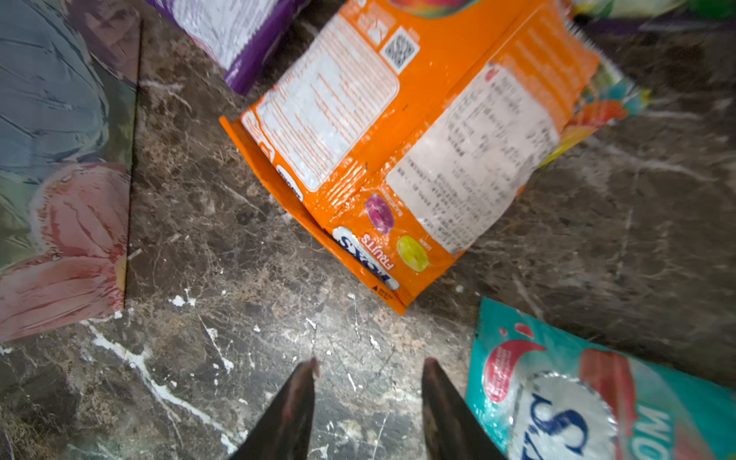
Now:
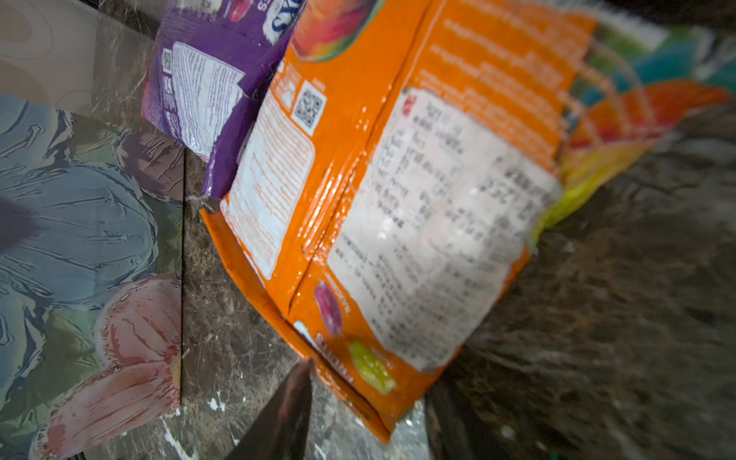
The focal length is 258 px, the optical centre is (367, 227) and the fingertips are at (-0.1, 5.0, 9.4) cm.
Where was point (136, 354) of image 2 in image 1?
[78, 245]
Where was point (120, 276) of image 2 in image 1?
[62, 152]
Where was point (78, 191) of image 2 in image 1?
[11, 27]
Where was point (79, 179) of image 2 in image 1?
[12, 12]
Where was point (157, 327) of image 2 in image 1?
[104, 221]
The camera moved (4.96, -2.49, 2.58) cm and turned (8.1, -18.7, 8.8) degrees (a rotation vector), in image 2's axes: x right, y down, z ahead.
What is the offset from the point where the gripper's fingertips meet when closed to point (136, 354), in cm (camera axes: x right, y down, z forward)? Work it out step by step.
In image 1: (78, 245)
Lens distortion: small
Corrected for the turn = (78, 245) rotated by (-8.1, 18.7, -8.8) degrees = (223, 303)
Shift in x = 223 - 136 = 87 px
Pixels from centre = 223 - 367 = -144 px
Depth = (focal length * move right - pixels from centre * move ahead) / shift = (258 * 4.96 - (-144) * 2.58) / 87 = (1279.68 - (-371.52)) / 87 = 1651.2 / 87 = 19.0 cm
Right of the camera ≈ -17.1 cm
Down from the camera ≈ 8.8 cm
From the fingertips = (right, down, depth) - fingertips = (-17.1, 8.8, 19.0) - (-0.1, 5.0, 9.4) = (-17.0, 3.8, 9.6) cm
Would the fingertips close on that exact spot? no
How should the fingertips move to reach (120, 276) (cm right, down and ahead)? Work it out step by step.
In image 1: (62, 152)
Lens distortion: small
Corrected for the turn = (62, 152) rotated by (-8.1, 18.7, -8.8) degrees = (211, 233)
Shift in x = 211 - 120 = 91 px
Pixels from centre = 211 - 367 = -156 px
Depth = (focal length * move right - pixels from centre * move ahead) / shift = (258 * 4.96 - (-156) * 2.58) / 91 = (1279.68 - (-402.48)) / 91 = 1682.16 / 91 = 18.5 cm
Right of the camera ≈ -17.8 cm
Down from the camera ≈ 3.3 cm
From the fingertips = (right, down, depth) - fingertips = (-17.8, 3.3, 18.5) - (-0.1, 5.0, 9.4) = (-17.7, -1.7, 9.1) cm
Would the fingertips close on that exact spot? no
